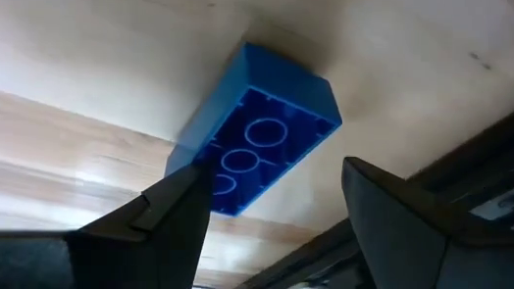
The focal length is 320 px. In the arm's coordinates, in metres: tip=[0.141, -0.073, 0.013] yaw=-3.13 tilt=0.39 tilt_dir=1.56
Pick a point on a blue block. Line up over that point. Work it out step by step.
Blue block: at (266, 117)
Where the gripper would land: (280, 170)
Gap right in the image: about -0.006 m
Gap up in the image: about 0.024 m
Image right, in the arm's axes = (cos(yaw), sin(yaw)) = (cos(-3.13), sin(-3.13)) = (-1.000, -0.012)
Image up, in the arm's axes = (-sin(yaw), cos(yaw)) = (0.012, -1.000)
Move = gap right * image right + gap up * image up = -0.006 * (-1.000, -0.012) + 0.024 * (0.012, -1.000) = (0.006, -0.024) m
New position = tip + move = (0.141, -0.073) + (0.006, -0.024) = (0.147, -0.097) m
Length of the move = sqrt(0.006^2 + (-0.024)^2) = 0.025 m
Lined up before the move (within 0.02 m)? 0.025 >= 0.02, so no
